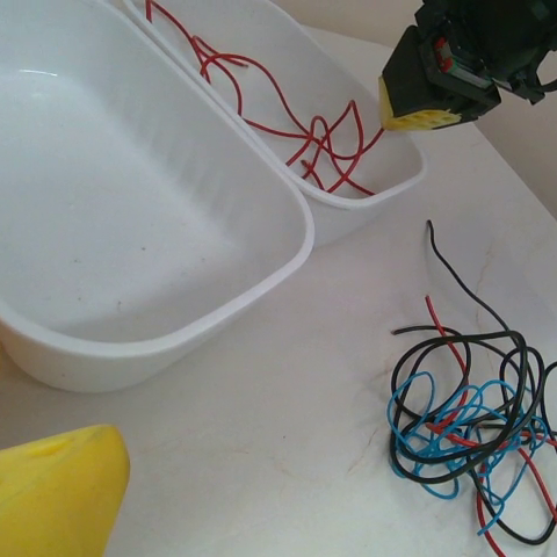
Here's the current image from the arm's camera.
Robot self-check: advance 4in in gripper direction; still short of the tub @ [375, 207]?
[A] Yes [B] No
A
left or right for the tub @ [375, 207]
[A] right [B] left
A
